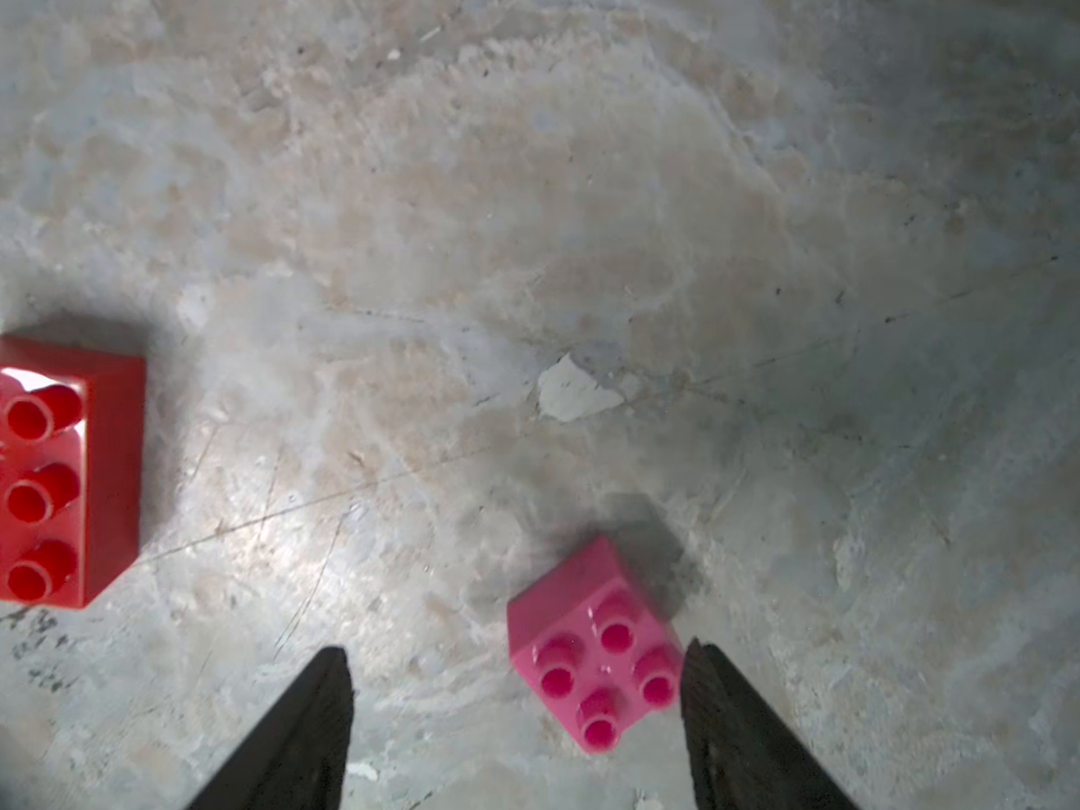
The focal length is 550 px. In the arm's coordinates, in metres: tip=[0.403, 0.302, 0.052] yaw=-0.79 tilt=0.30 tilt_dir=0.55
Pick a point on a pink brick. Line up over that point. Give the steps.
Pink brick: at (591, 646)
Where the gripper would land: (490, 545)
Error right in the picture: about 0.022 m
Error up in the picture: about -0.013 m
Picture right, in the arm's axes = (cos(yaw), sin(yaw)) = (cos(-0.79), sin(-0.79)) = (0.704, -0.710)
Picture up, in the arm's axes = (-sin(yaw), cos(yaw)) = (0.710, 0.704)
Move = error right * picture right + error up * picture up = 0.022 * (0.704, -0.710) + (-0.013) * (0.710, 0.704) = (0.006, -0.025) m
New position = tip + move = (0.403, 0.302) + (0.006, -0.025) = (0.409, 0.277) m
Length of the move = sqrt(0.006^2 + (-0.025)^2) = 0.026 m
Lined up already (within 0.02 m)? 0.026 >= 0.02, so no
